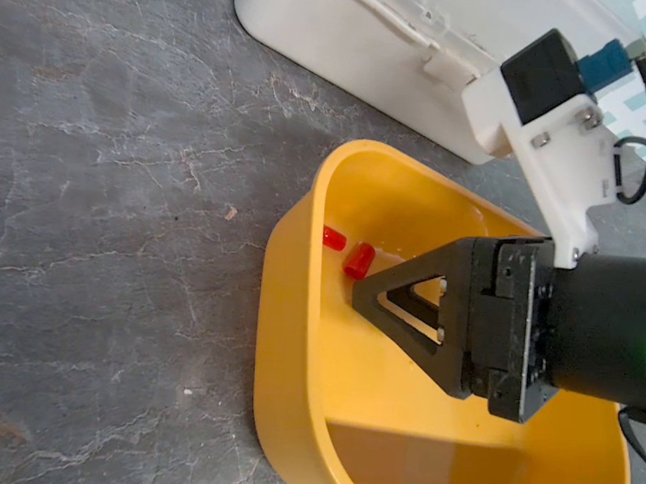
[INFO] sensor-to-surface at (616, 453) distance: 0.292 metres
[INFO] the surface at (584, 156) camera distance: 0.209 metres
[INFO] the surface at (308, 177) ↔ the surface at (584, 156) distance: 0.146 metres
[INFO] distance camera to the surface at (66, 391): 0.172 metres
